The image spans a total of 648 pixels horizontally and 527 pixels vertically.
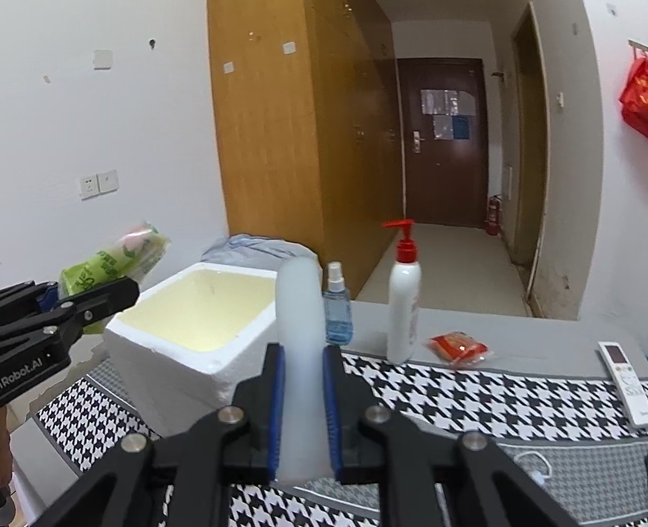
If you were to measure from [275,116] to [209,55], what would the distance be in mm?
582

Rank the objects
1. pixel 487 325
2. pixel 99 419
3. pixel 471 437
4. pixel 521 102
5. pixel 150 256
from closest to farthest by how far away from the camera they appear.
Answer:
pixel 471 437, pixel 150 256, pixel 99 419, pixel 487 325, pixel 521 102

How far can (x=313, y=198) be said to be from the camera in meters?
1.535

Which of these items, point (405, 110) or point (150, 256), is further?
point (405, 110)

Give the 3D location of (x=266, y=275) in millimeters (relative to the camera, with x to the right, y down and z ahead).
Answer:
(-65, 13, 359)

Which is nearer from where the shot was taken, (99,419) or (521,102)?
(99,419)

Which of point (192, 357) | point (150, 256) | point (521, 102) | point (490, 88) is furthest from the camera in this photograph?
point (490, 88)

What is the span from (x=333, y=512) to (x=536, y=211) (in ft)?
9.286

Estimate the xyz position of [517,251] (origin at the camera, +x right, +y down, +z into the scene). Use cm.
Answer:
(174.7, -11.8, 251.6)

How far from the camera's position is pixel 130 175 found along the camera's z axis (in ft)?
3.729

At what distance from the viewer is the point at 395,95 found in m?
3.239

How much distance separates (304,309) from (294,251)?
1.432 m

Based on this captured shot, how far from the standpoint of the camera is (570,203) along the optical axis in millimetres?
1255

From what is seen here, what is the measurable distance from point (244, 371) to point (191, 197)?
4.797 feet

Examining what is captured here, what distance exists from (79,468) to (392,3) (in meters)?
3.904

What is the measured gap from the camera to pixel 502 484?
0.052 metres

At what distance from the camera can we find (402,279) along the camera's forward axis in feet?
1.303

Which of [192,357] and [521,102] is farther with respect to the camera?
[521,102]

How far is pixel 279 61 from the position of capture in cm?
131.8

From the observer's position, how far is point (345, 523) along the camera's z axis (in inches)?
8.73

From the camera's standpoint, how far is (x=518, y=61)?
6.195 ft

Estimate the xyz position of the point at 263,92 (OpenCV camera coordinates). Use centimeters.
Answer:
(-28.9, -85.2, 140.8)

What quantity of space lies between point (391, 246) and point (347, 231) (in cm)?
137.9
